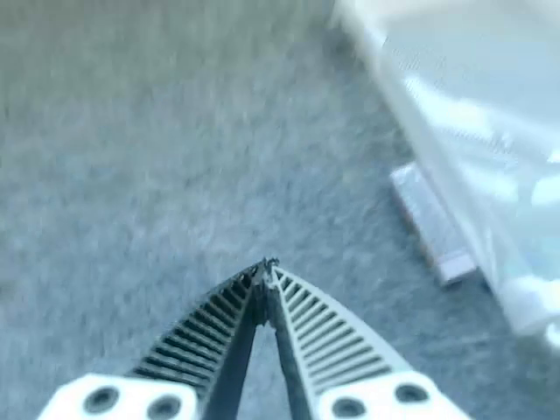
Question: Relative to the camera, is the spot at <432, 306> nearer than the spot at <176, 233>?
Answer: Yes.

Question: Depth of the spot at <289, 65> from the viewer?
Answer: Roughly 0.275 m.

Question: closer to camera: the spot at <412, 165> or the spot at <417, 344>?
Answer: The spot at <417, 344>.

